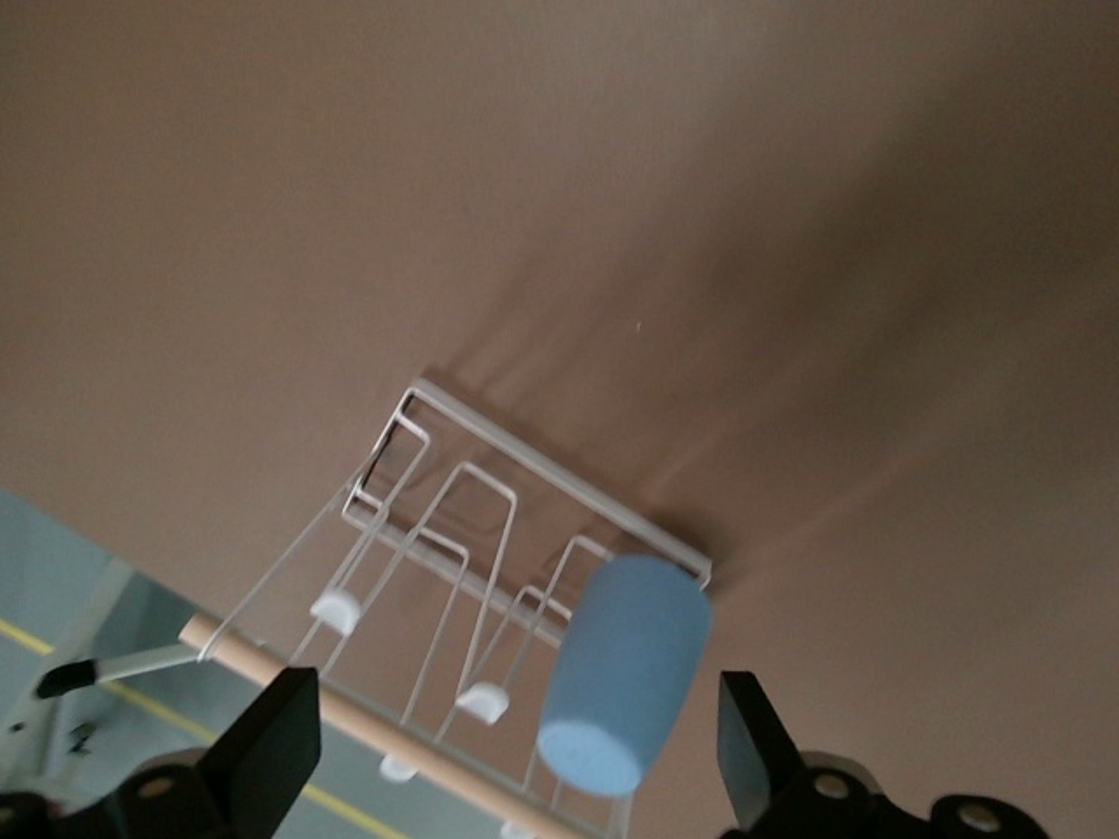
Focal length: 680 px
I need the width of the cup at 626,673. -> 7.0cm.
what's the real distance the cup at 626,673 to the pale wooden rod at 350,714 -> 13.4cm.
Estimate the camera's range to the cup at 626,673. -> 33.4cm.
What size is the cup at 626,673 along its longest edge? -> 12.7cm.
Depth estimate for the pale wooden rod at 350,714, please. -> 32.2cm.
